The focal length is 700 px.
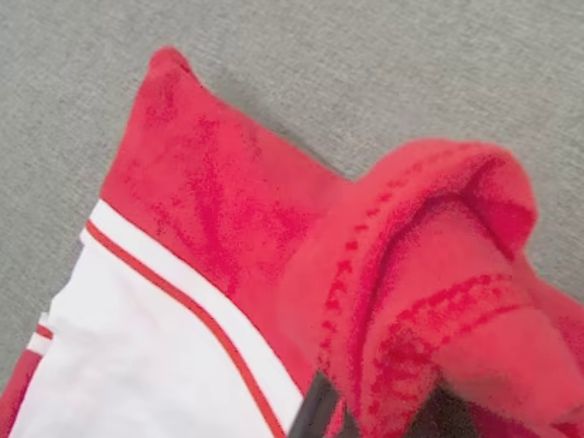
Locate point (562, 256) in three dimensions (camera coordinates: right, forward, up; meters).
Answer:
(0.089, 0.220, -0.012)

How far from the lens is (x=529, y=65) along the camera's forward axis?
25.0 cm

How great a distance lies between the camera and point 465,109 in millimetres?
253

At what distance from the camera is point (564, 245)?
221mm

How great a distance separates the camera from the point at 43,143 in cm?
33.1

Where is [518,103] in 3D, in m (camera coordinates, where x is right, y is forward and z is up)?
(0.083, 0.246, 0.042)

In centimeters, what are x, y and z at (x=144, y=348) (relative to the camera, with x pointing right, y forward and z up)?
(-4.9, 24.4, -4.4)

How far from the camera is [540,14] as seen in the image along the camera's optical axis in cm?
25.7

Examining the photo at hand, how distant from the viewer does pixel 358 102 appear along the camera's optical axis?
271 mm

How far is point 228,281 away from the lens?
0.234 meters

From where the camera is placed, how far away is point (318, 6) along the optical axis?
29.7 cm

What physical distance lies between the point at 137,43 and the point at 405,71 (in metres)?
0.129

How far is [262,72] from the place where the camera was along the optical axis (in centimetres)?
29.4
